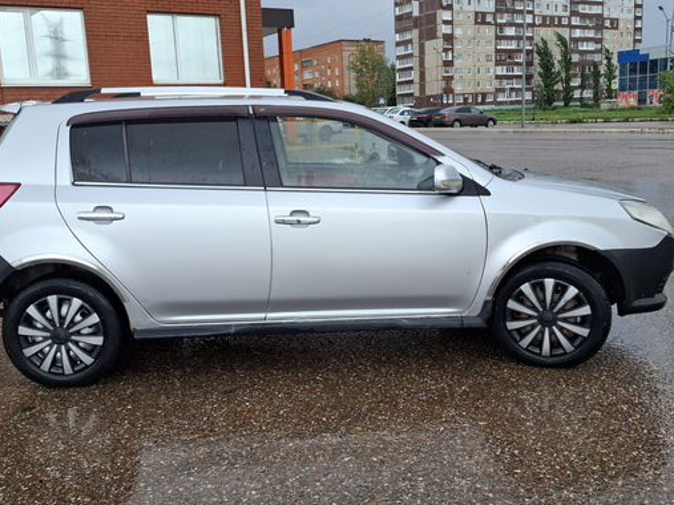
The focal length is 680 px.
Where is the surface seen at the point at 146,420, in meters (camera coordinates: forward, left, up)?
(3.61, 1.01, -0.89)

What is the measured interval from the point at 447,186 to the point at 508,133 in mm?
33395

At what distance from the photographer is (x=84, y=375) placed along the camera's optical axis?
3.98 meters

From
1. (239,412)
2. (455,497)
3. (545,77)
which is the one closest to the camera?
(455,497)

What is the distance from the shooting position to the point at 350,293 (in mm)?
4002

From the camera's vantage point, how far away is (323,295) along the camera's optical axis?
4.00m

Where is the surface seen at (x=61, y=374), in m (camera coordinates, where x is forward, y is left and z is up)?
(3.97, 1.61, -0.71)

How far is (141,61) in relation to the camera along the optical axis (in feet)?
49.0

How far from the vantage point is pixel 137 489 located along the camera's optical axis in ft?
9.74

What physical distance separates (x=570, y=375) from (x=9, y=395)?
3314 millimetres

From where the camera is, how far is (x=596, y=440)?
334 centimetres

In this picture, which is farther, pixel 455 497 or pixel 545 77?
pixel 545 77

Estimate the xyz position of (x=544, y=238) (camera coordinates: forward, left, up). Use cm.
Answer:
(404, -121, 8)

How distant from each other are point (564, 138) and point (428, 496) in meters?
26.9

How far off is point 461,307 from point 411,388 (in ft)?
1.90

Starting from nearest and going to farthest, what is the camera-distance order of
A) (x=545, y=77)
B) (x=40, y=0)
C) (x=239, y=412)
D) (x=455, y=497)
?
(x=455, y=497), (x=239, y=412), (x=40, y=0), (x=545, y=77)

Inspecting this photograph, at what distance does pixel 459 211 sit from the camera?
157 inches

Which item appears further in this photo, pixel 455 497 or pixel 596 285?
pixel 596 285

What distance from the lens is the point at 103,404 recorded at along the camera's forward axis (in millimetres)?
3810

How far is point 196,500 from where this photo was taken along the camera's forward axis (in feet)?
9.47

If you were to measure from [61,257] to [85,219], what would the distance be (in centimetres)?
25

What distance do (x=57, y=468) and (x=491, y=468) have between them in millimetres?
1982
